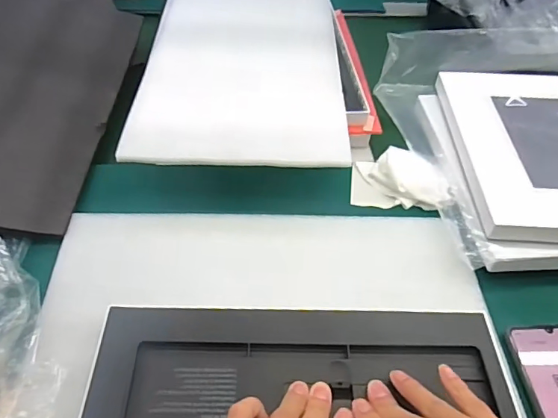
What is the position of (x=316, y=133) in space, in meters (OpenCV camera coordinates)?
(0.038, -0.077, 0.481)

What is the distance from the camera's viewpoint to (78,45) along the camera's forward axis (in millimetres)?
605

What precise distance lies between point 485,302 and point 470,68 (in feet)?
0.985

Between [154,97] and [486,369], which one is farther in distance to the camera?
[154,97]

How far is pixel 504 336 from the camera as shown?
0.398 meters

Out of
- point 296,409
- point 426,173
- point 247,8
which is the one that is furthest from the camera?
point 247,8

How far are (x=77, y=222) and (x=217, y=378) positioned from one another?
214 millimetres

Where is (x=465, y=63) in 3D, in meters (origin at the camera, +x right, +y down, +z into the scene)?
(0.223, -0.175, 0.566)

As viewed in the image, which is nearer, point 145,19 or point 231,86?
point 231,86

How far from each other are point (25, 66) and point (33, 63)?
11mm

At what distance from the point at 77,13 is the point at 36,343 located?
1.565 ft

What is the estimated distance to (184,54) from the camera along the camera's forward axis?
21.53 inches

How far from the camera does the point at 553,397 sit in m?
0.366

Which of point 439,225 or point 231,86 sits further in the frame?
point 231,86

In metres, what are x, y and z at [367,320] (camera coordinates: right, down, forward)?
(0.074, 0.094, 0.404)

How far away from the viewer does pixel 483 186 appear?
0.447 m

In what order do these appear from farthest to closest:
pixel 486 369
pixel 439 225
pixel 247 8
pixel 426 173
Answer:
pixel 247 8 → pixel 426 173 → pixel 439 225 → pixel 486 369

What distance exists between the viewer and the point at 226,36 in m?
0.581

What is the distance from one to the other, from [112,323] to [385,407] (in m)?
0.211

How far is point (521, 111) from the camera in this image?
0.525m

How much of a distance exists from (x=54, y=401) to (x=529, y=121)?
52.2 centimetres

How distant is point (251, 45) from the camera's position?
575 mm

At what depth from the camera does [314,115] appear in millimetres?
497
